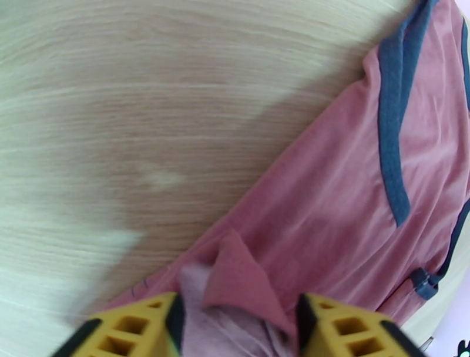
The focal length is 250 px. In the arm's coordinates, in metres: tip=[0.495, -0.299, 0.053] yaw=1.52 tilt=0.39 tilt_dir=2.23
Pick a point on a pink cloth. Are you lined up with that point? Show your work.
Pink cloth: pixel (314, 228)
Spot straight below the gripper: (219, 258)
Gap right in the picture: about 0.052 m
Gap up in the picture: about 0.014 m
Picture right, in the arm's axes = (cos(yaw), sin(yaw)) = (cos(1.52), sin(1.52)) = (0.051, 0.999)
Picture up, in the arm's axes = (-sin(yaw), cos(yaw)) = (-0.999, 0.051)
Move = gap right * picture right + gap up * picture up = 0.052 * (0.051, 0.999) + 0.014 * (-0.999, 0.051) = (-0.011, 0.053) m
Goal = tip + move = (0.495, -0.299) + (-0.011, 0.053) = (0.484, -0.246) m
Distance to move = sqrt((-0.011)^2 + 0.053^2) = 0.054 m
Lined up (within 0.02 m)? 0.054 >= 0.02, so no
